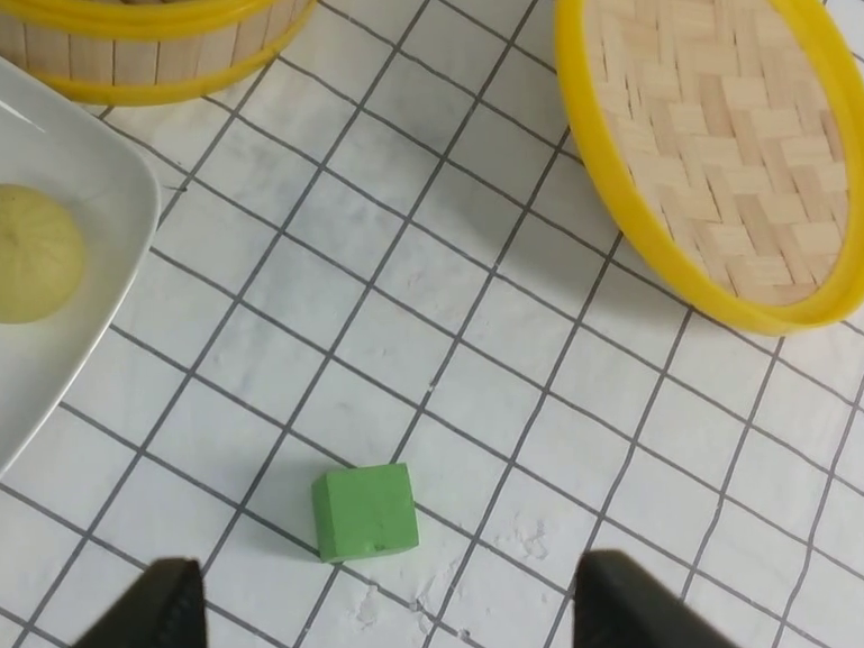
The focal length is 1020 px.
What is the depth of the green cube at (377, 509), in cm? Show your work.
Physical size ≈ 4.0 cm
Opposite edges: (315, 519), (413, 504)
Apparent size = sqrt((413 - 315)^2 + (519 - 504)^2) = 99 px
Distance from the camera = focal length * physical size / apparent size = 1020 * 4.0 / 99 = 41.2 cm
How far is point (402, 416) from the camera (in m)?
0.460
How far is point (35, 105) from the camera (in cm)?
44.9
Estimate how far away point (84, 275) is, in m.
0.437
